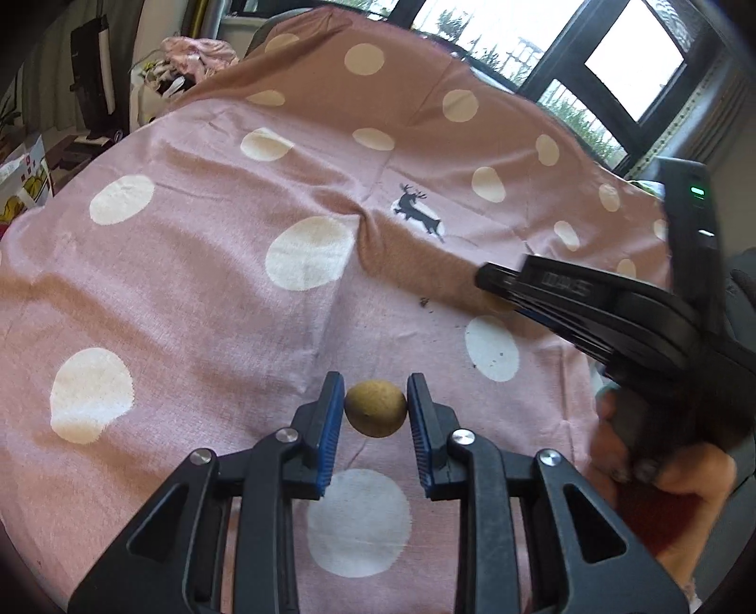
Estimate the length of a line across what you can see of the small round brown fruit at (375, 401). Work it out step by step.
Real size ≈ 2.5 cm
Edges: (375, 379), (375, 438)
Apparent size = 438 - 379 = 59 px
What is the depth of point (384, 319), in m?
0.219
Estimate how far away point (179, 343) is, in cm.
14.3
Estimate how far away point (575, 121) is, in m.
0.880
